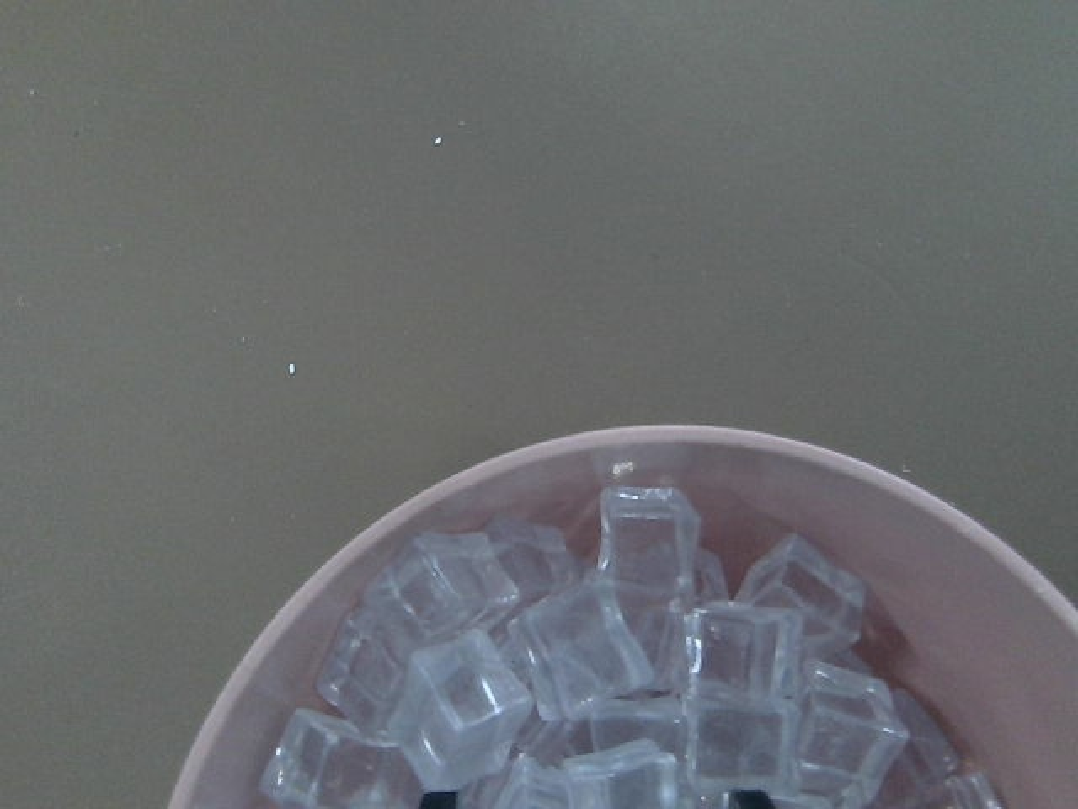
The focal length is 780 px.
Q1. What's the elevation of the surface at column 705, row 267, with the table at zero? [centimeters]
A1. 0.0 cm

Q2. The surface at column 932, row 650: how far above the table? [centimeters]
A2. 5.1 cm

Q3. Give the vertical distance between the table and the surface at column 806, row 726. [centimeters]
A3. 6.1 cm

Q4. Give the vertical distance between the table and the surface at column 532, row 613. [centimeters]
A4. 7.4 cm

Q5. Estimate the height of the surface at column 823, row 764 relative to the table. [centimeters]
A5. 6.1 cm

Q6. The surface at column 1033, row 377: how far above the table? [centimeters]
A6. 0.0 cm

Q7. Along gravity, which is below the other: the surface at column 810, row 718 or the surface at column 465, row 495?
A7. the surface at column 810, row 718

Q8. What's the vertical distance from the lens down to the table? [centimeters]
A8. 25.3 cm

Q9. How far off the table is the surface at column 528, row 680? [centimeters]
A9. 7.7 cm

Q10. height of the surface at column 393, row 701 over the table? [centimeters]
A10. 7.7 cm

